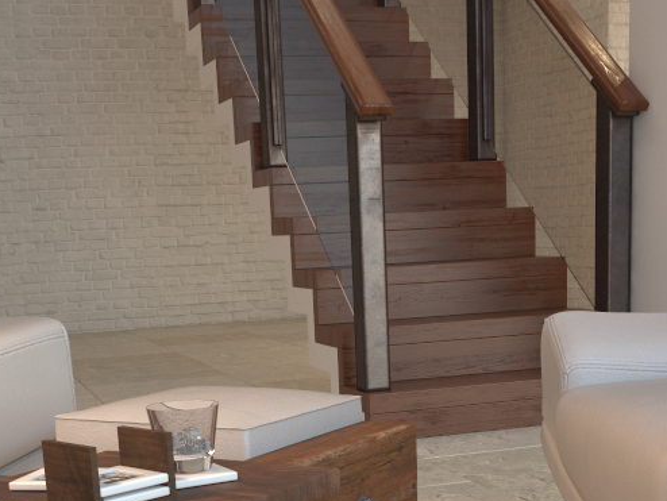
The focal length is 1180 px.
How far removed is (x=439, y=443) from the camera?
3.72m

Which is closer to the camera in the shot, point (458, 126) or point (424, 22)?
point (458, 126)

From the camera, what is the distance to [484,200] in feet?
16.4

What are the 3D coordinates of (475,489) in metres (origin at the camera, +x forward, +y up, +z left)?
(3.04, -0.62, -0.37)

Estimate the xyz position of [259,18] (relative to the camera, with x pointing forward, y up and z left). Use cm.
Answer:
(477, 86, 28)

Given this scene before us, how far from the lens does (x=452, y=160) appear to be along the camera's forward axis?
522 cm

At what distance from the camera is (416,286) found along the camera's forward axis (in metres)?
4.36

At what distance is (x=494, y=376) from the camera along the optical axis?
13.4ft

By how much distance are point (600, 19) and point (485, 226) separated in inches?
170

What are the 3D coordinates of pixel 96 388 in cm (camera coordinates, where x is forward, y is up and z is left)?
(553, -64, 111)

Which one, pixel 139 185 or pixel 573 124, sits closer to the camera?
pixel 573 124

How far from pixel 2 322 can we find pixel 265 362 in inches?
146

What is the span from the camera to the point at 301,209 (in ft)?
15.6

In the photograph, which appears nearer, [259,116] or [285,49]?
[285,49]

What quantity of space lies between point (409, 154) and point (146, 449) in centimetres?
387

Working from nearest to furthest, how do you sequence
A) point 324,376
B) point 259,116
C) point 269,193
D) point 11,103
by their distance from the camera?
point 269,193 < point 259,116 < point 324,376 < point 11,103

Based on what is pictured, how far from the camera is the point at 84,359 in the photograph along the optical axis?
688 cm

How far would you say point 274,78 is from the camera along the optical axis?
187 inches

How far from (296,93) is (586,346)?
105 inches

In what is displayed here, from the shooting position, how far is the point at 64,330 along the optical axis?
262cm

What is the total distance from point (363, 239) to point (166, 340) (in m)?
4.27

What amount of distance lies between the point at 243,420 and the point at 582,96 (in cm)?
283

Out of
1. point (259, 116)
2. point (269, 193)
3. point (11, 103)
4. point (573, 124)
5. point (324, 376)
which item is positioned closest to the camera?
point (573, 124)
